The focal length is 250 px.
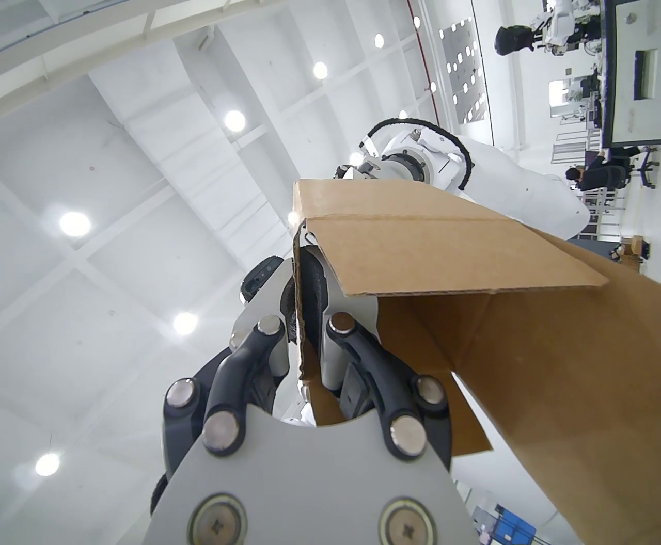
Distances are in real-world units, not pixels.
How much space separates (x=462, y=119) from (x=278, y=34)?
5.090m

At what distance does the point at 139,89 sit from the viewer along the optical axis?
94.09 inches

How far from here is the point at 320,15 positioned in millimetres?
3895

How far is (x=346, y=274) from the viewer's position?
8.6cm

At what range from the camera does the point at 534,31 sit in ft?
4.999

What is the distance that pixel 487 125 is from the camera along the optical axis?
597.5 cm

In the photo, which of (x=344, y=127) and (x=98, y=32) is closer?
(x=98, y=32)

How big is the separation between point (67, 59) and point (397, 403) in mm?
3567

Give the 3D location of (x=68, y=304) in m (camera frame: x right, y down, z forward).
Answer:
(-2.638, 0.406, 2.519)

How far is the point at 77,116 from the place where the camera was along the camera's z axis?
2.329 meters

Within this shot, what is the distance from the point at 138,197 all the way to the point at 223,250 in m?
1.119

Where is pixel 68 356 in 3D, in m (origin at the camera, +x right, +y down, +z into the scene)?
(-2.741, 0.995, 2.596)

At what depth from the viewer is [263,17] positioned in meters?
3.397

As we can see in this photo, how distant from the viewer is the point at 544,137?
18.236 ft

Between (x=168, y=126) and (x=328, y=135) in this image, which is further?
(x=328, y=135)

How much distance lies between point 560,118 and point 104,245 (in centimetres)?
894.2

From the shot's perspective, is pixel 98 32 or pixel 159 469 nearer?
pixel 98 32

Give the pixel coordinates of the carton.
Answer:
(516, 336)
